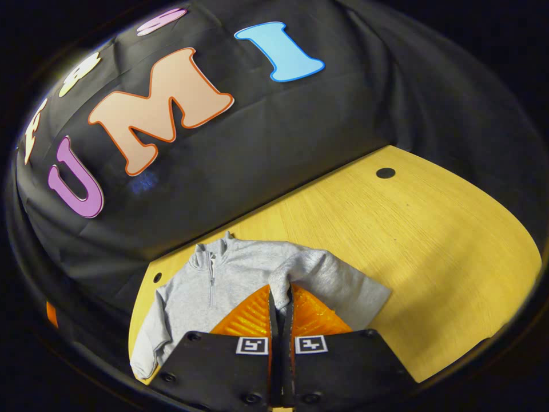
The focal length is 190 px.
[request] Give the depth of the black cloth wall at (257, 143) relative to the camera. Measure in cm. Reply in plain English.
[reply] Relative to the camera, the black cloth wall at (257, 143) sits at a depth of 49.3 centimeters.
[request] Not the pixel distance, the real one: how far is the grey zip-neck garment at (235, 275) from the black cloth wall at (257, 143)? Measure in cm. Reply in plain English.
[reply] The segment joining the grey zip-neck garment at (235, 275) and the black cloth wall at (257, 143) has a length of 40.0 centimeters.
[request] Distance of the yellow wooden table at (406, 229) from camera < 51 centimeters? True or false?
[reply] True.
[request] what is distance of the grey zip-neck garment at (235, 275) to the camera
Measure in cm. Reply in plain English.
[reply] Measured from the camera, the grey zip-neck garment at (235, 275) is 39.0 centimeters away.
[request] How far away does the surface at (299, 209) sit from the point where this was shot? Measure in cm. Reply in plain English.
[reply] The photo places the surface at (299, 209) at a depth of 51.0 centimeters.
